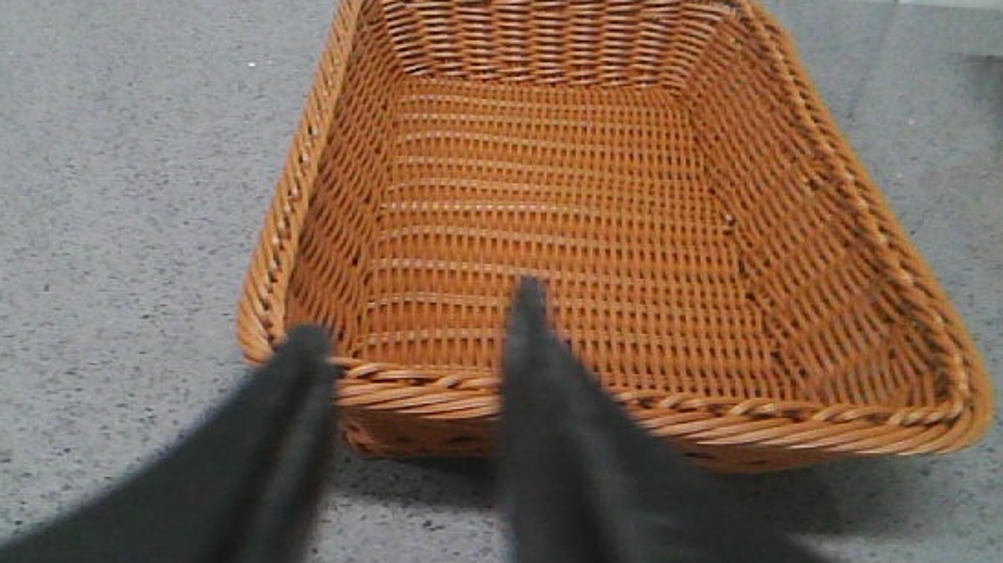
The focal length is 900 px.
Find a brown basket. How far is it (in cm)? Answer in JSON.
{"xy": [617, 209], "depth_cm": 44.3}
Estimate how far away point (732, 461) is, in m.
0.312
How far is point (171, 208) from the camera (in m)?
0.442
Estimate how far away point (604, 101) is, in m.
0.530
